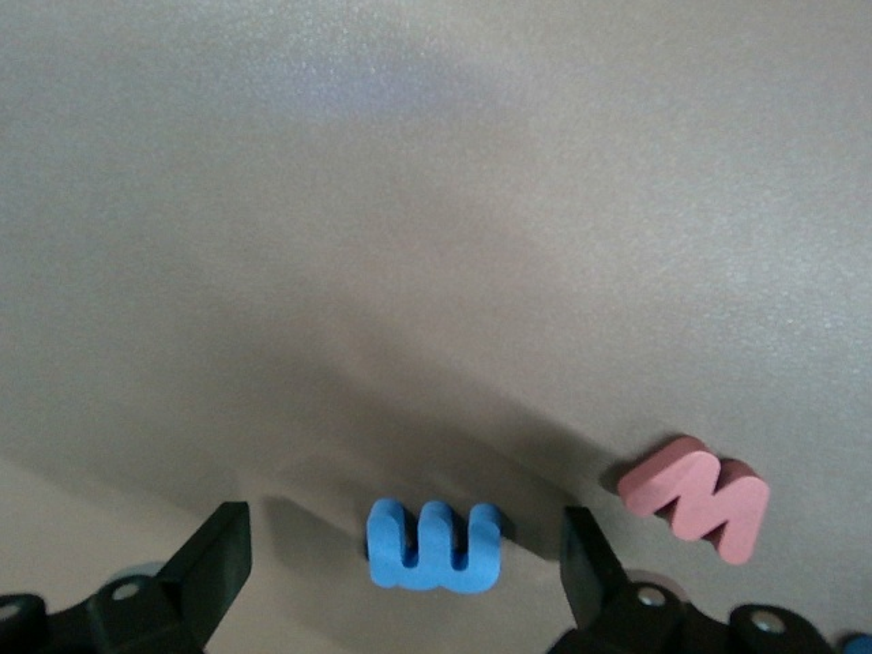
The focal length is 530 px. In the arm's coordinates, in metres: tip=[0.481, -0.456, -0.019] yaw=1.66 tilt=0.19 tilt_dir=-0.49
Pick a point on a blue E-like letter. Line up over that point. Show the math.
Blue E-like letter: at (433, 547)
Spot straight below the gripper: (407, 532)
Offset right in the picture: about 0.011 m
Offset up in the picture: about 0.008 m (as if seen from straight overhead; perspective puts the point's pixel below the landing spot)
Picture right, in the arm's axes = (cos(yaw), sin(yaw)) = (cos(1.66), sin(1.66)) = (-0.089, 0.996)
Picture up, in the arm's axes = (-sin(yaw), cos(yaw)) = (-0.996, -0.089)
Move = offset right * picture right + offset up * picture up = 0.011 * (-0.089, 0.996) + 0.008 * (-0.996, -0.089) = (-0.009, 0.010) m
New position = tip + move = (0.481, -0.456) + (-0.009, 0.010) = (0.472, -0.446) m
Distance to move = sqrt((-0.009)^2 + 0.010^2) = 0.013 m
Lined up to begin with (within 0.02 m)? 0.013 < 0.02, so yes
